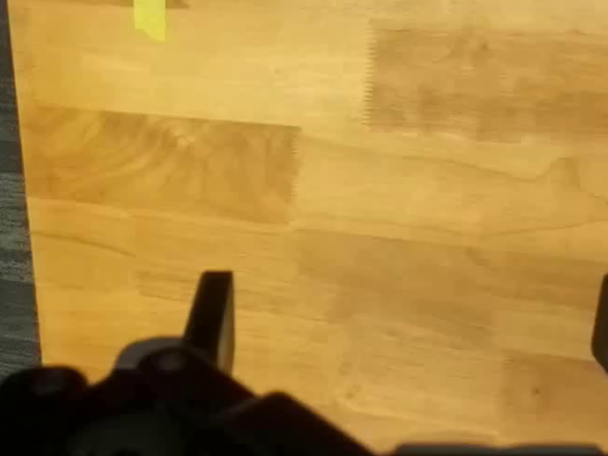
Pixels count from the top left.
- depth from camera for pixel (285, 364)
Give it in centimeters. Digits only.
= 55.6
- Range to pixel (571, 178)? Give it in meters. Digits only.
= 0.460
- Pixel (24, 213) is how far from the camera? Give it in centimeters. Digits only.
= 148.2
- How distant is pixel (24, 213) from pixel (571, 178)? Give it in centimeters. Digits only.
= 129.5
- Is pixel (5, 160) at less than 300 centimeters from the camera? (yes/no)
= Yes.
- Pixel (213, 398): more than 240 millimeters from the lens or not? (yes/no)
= No.
